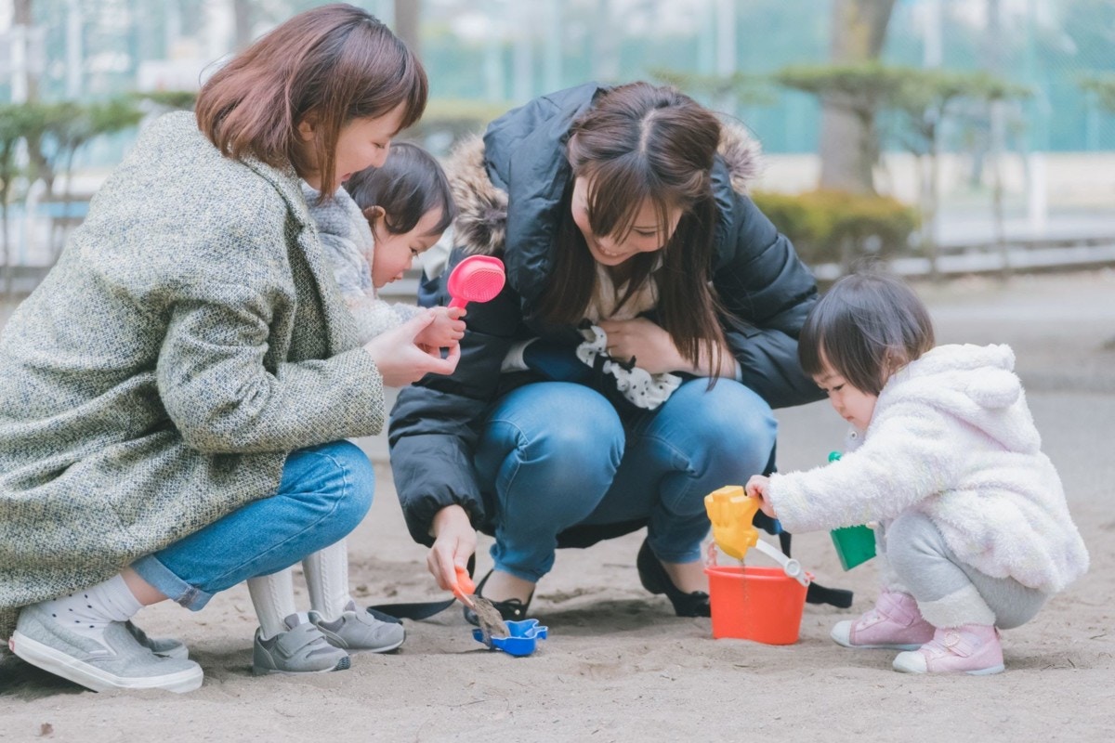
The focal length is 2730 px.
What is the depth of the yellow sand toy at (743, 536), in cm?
460.2
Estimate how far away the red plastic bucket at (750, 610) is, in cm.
503.9
